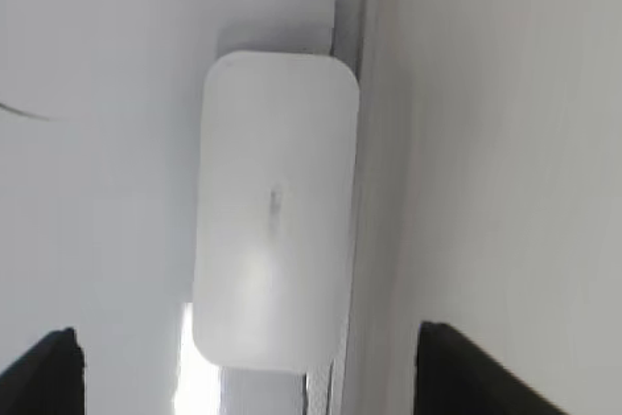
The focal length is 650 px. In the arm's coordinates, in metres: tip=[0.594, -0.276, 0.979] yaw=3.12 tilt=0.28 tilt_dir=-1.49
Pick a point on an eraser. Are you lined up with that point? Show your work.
Eraser: pixel (276, 209)
Where the gripper would land: (250, 243)
Offset right in the image ~ 0.011 m
Offset up in the image ~ 0.014 m
Image right, in the arm's axes = (cos(yaw), sin(yaw)) = (cos(3.12), sin(3.12)) = (-1.000, 0.022)
Image up, in the arm's axes = (-sin(yaw), cos(yaw)) = (-0.022, -1.000)
Move = offset right * image right + offset up * image up = 0.011 * (-1.000, 0.022) + 0.014 * (-0.022, -1.000) = (-0.011, -0.014) m
Target = tip + move = (0.594, -0.276) + (-0.011, -0.014) = (0.583, -0.290) m
Length of the move = sqrt((-0.011)**2 + (-0.014)**2) = 0.018 m
Lined up (within 0.02 m)? 0.018 < 0.02, so yes
